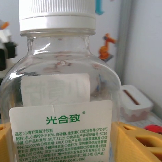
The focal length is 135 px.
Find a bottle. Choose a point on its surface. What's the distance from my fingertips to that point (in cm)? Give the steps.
Where the fingertips would meet: at (64, 128), depth ≈ 9.4 cm
Bottle: at (59, 100), depth ≈ 6.8 cm
Forward = object depth - fingertip depth = 6.8 - 9.4 = -2.6 cm
Right of the fingertips ≈ -0.2 cm
Down from the fingertips ≈ -2.4 cm
Distance = √(forward² + right² + down²) = √((-2.6)² + (-0.2)² + (-2.4)²) = 3.5 cm
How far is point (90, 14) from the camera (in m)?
0.074
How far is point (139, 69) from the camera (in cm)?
78.5
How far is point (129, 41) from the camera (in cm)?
80.4
